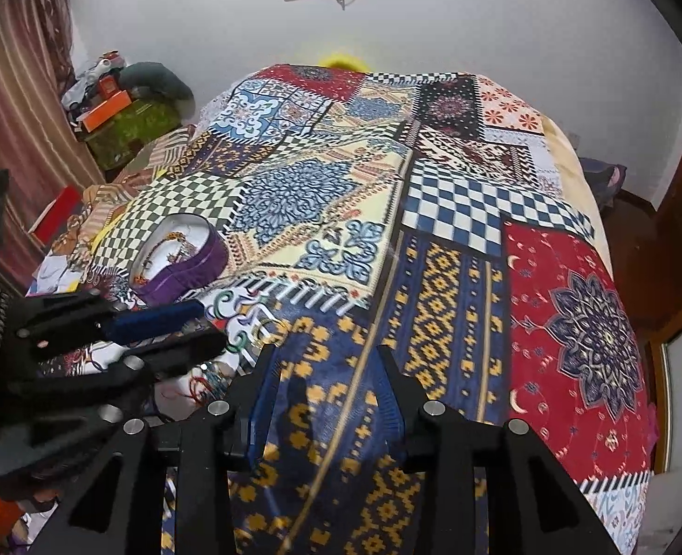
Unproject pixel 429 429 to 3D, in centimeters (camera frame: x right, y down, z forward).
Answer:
(2.6, 4.2, 7.1)

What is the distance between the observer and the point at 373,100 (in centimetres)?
55.4

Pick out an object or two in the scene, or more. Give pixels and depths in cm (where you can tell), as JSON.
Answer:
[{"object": "striped curtain", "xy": [10, 92]}, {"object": "bedspread", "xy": [471, 254], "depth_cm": 20.2}]

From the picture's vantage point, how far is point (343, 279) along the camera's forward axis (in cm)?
18.1

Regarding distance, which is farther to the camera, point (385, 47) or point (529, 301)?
point (385, 47)

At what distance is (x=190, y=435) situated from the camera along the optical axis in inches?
2.40

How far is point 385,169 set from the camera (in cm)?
24.9

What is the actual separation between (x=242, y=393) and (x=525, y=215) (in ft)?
0.869

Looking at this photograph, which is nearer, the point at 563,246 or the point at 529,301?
the point at 529,301

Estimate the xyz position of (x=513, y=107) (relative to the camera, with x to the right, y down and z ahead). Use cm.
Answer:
(35.4, -34.1, 43.1)

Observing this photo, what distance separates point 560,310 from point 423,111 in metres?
0.525

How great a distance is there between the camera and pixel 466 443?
0.060 meters

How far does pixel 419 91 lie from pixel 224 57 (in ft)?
3.833

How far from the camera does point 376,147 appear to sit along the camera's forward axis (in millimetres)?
298

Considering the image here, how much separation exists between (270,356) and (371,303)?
0.084 meters

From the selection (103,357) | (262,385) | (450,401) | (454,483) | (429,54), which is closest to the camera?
(454,483)

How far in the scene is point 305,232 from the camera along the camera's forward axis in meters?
0.227

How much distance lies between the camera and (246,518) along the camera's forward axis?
0.088m
